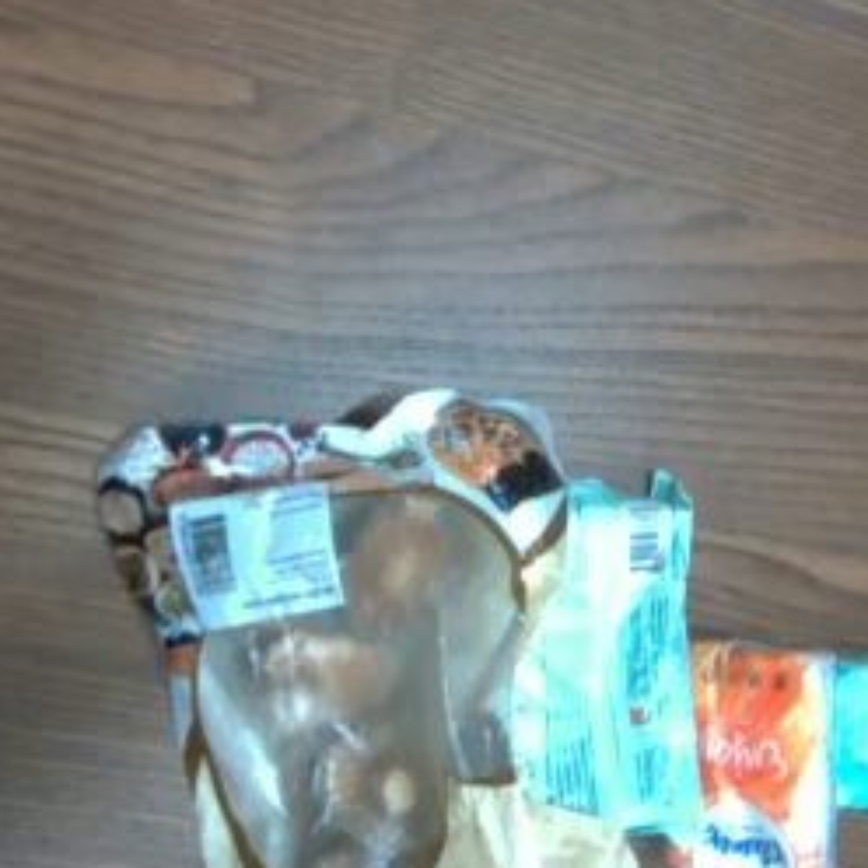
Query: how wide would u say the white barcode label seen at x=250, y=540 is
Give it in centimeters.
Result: I'd estimate 4.8 cm.
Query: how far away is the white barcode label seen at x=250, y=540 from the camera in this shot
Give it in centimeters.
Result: Roughly 33.8 cm from the viewpoint.
